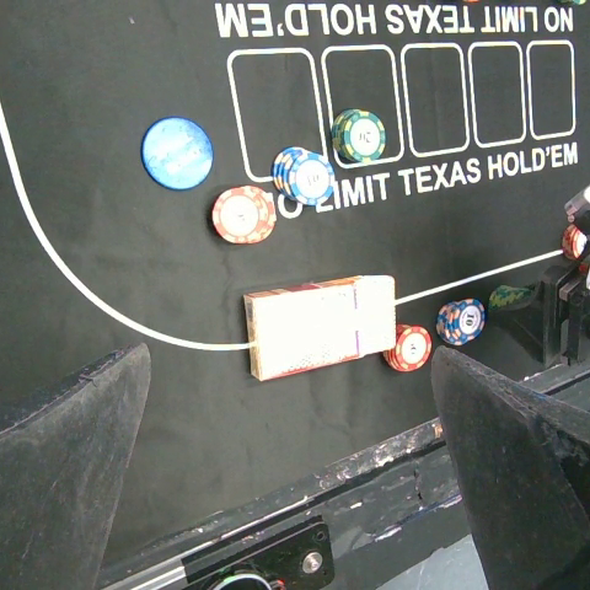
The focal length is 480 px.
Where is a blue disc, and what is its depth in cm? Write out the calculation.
Position in the image: (177, 156)
Edge pixels: (141, 154), (213, 154)
Size in pixels = 213 - 141 = 72 px
True size ~ 4.9 cm
Depth = focal length * true size / size in pixels = 480 * 4.9 / 72 = 32.7 cm
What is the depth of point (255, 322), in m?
0.36
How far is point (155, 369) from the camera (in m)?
0.35
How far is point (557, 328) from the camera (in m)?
0.41
